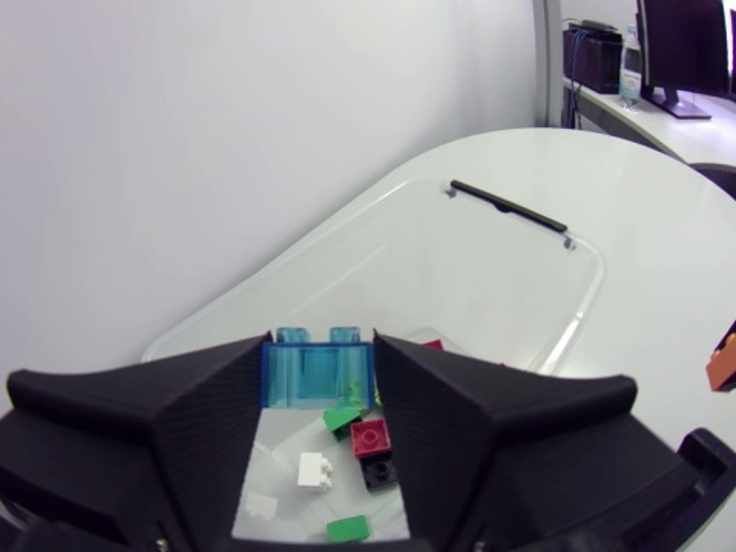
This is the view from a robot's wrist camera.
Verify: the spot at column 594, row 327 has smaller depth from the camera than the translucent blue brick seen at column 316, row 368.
no
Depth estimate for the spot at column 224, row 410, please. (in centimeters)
Depth: 6.4 cm.
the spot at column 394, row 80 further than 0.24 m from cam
yes
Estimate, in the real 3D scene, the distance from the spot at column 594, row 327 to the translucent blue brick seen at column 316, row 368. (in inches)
That's roughly 15.3 in.
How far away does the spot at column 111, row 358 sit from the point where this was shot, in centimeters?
38.1 cm, roughly.
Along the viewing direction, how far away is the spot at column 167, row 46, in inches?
I'd say 11.4 in.
